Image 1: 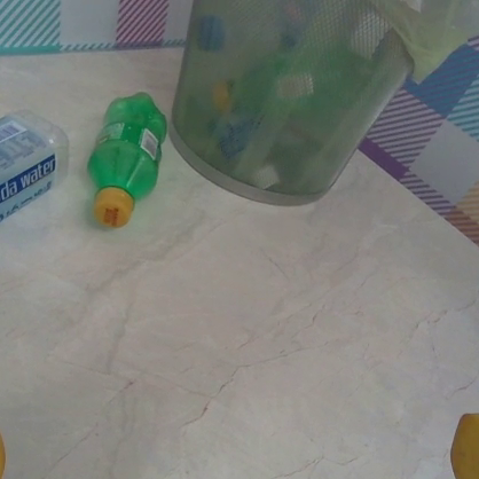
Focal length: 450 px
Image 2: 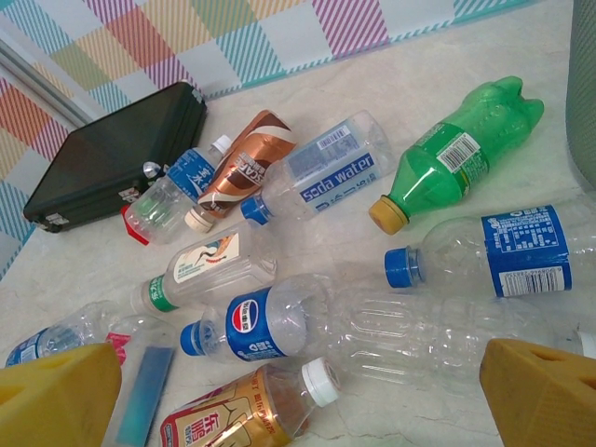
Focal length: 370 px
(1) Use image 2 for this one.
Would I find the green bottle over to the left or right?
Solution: right
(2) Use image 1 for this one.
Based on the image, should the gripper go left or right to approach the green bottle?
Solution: left
